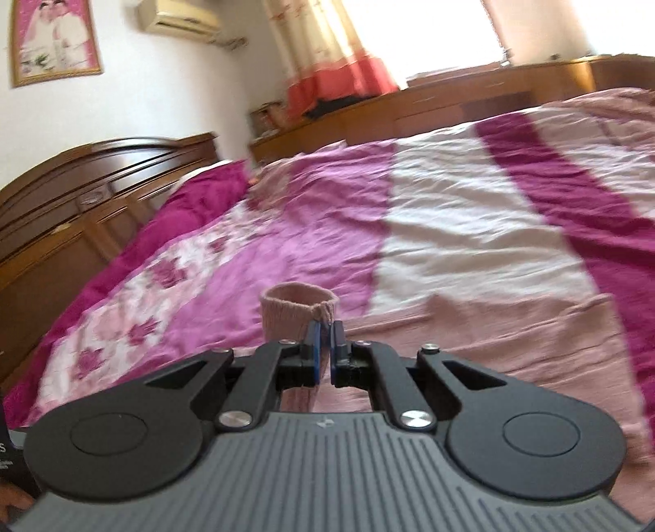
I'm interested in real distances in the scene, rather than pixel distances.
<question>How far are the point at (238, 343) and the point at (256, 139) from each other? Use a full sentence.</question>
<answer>Taking depth into account, the point at (238, 343) and the point at (256, 139) are 235.0 centimetres apart.</answer>
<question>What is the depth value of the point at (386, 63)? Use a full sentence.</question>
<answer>The z-distance from the camera to the point at (386, 63) is 215.9 centimetres.</answer>
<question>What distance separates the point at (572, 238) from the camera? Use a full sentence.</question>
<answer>The range from the camera to the point at (572, 238) is 31.7 centimetres.</answer>
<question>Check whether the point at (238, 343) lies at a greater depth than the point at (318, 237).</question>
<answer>no</answer>
